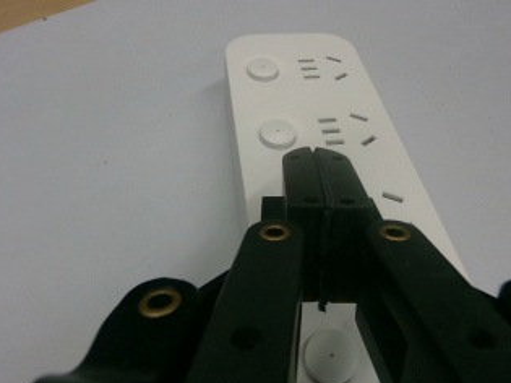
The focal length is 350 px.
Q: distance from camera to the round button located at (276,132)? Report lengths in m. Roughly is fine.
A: 0.14 m
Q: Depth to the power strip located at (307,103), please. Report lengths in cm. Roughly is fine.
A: 16 cm
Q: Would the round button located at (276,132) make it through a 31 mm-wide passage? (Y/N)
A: Y
